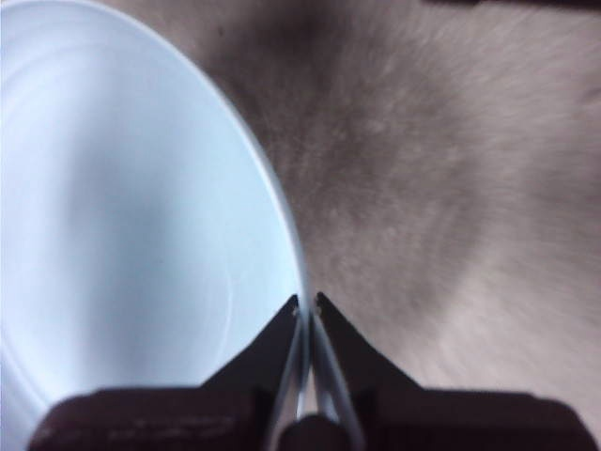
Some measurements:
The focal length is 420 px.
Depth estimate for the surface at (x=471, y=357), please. Around 0.189 m
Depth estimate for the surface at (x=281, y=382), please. Around 0.082 m
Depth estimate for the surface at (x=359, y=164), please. Around 0.213 m
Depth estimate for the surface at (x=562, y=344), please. Around 0.173 m
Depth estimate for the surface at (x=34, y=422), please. Around 0.205 m
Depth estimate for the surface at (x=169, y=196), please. Around 0.176 m
